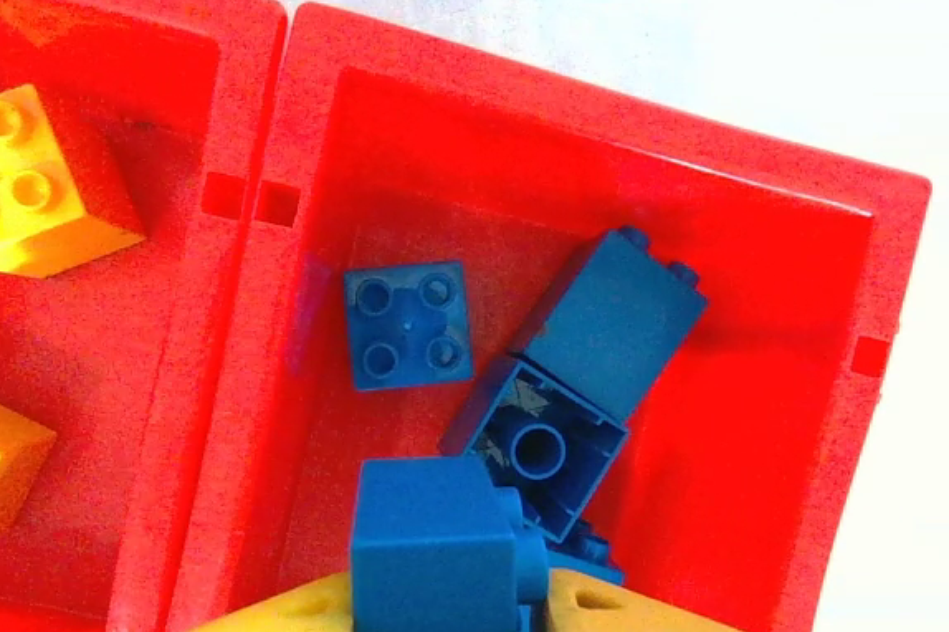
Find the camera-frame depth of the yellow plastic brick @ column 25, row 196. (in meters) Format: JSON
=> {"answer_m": 0.143}
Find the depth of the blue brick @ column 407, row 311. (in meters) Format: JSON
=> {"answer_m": 0.167}
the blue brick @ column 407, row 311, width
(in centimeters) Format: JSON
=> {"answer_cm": 3.0}
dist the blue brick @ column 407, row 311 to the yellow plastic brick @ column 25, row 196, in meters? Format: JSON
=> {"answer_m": 0.090}
